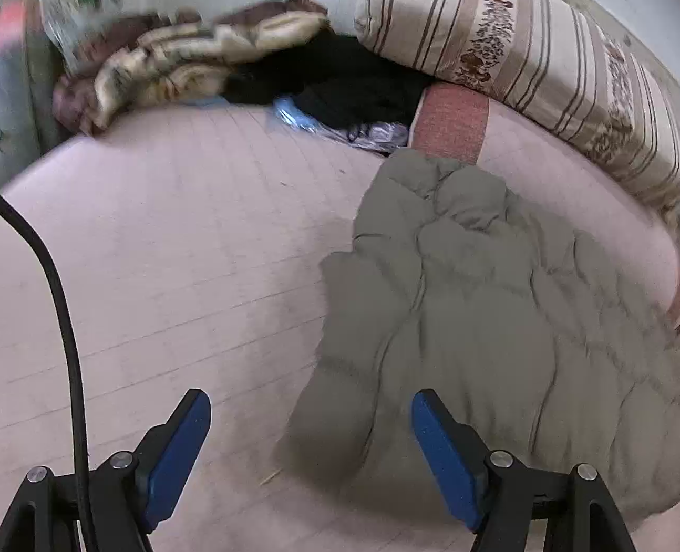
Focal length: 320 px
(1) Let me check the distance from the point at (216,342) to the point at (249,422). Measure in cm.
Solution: 6.4 centimetres
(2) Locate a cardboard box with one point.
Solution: no cardboard box in this image
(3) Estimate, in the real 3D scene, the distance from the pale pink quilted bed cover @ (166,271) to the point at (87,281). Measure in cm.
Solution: 7.5 centimetres
